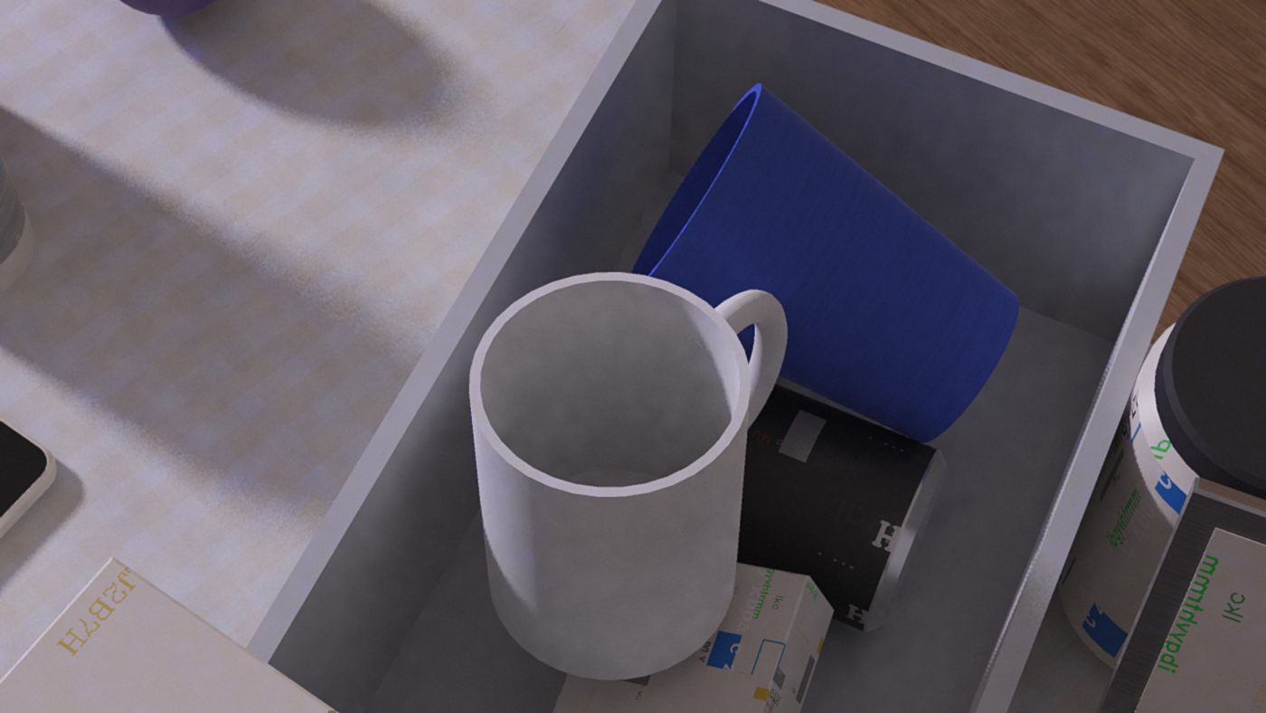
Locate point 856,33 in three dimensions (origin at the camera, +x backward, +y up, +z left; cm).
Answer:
(-68.0, 10.9, -7.6)

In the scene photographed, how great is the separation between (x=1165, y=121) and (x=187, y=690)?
5.723 feet

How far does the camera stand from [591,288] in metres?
0.584

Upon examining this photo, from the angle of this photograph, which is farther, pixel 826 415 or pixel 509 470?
pixel 826 415

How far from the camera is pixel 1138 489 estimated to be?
23.91 inches

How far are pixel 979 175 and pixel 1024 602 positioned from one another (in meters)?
0.191

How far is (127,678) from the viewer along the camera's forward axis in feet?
1.256

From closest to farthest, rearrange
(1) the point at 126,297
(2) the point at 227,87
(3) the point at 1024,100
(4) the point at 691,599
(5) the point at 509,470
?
(5) the point at 509,470
(4) the point at 691,599
(3) the point at 1024,100
(1) the point at 126,297
(2) the point at 227,87

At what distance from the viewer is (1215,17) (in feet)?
6.750

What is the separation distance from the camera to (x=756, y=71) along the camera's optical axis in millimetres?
718

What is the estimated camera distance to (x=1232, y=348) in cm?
58.5

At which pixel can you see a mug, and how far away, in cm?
(610, 423), 63.7 cm

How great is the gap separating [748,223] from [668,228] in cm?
7.8

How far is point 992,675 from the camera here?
56.3 centimetres

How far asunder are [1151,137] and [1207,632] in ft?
0.600

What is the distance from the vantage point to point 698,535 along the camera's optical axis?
1.862 ft

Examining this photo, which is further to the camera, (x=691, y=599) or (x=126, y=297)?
(x=126, y=297)

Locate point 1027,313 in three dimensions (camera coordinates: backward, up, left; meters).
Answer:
(-0.762, 0.016, -0.150)
